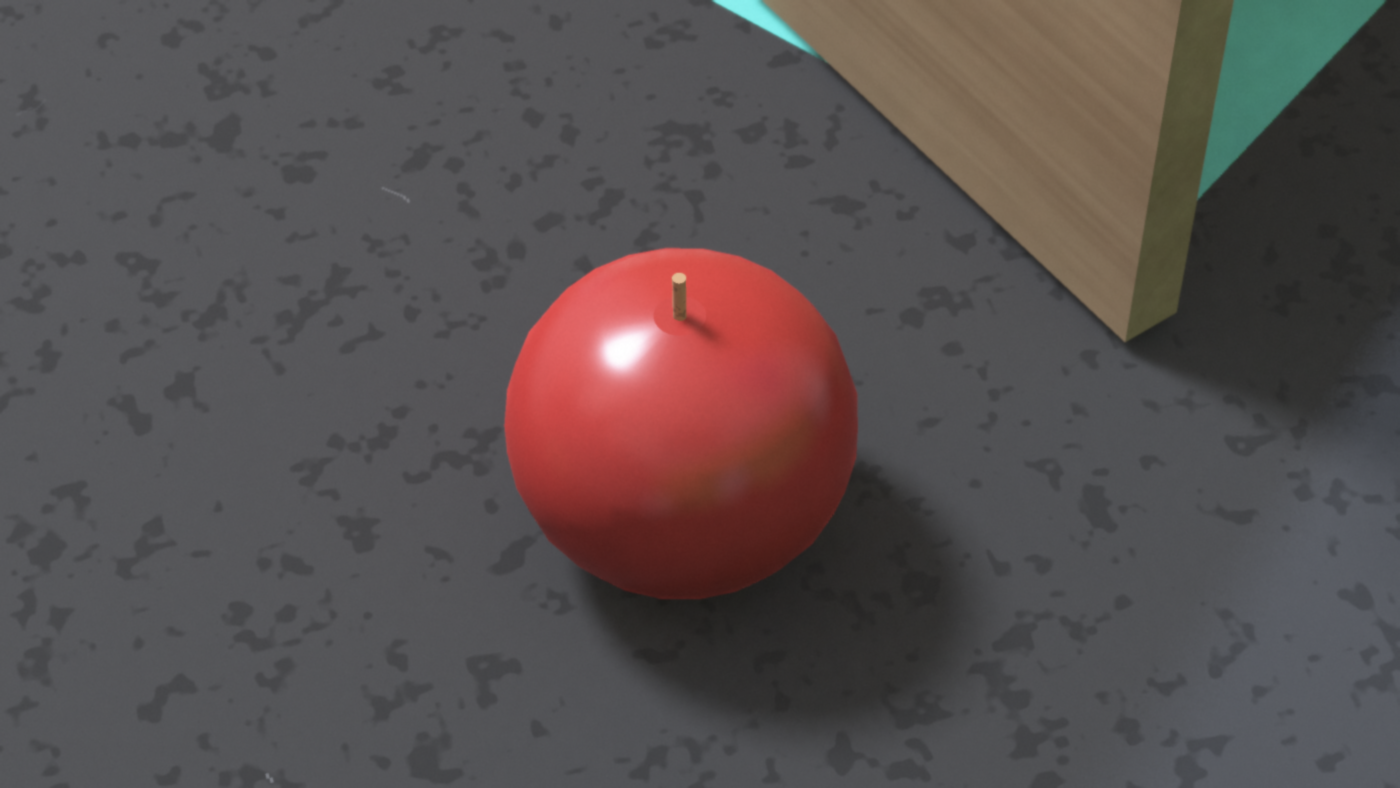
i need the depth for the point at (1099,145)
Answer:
Approx. 22.0 inches
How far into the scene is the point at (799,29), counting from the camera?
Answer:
Approx. 25.3 inches
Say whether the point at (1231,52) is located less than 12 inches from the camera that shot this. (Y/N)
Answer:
N
